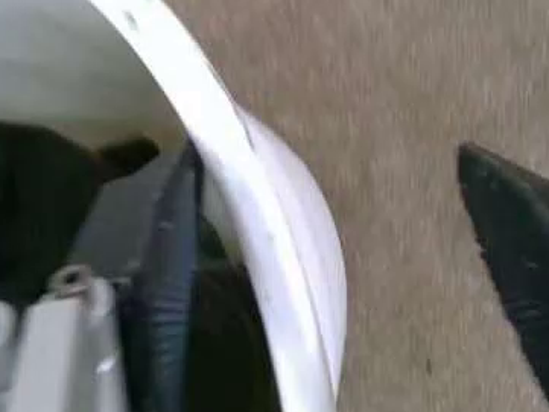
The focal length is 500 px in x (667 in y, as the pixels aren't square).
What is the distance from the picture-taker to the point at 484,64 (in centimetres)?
34.5

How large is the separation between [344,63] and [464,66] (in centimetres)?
8.5

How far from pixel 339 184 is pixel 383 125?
46 millimetres

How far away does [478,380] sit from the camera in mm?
344

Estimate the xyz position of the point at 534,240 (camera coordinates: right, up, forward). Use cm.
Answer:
(5.4, -0.5, 10.4)

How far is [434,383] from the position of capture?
351 mm

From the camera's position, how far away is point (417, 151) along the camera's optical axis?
1.169 feet

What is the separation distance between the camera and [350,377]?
0.367 meters

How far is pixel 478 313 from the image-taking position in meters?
0.345

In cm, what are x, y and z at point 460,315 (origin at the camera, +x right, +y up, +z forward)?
(12.8, -5.7, 34.8)

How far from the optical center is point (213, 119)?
0.122m

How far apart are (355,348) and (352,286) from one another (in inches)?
1.33

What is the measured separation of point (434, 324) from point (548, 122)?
12.9 centimetres

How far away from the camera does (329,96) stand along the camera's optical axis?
373mm

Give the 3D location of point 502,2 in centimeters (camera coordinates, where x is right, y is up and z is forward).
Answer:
(16.0, 10.7, 34.1)

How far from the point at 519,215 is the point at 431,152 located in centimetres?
25.3

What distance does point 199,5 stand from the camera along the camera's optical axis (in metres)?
0.399

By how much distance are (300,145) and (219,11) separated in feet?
0.351
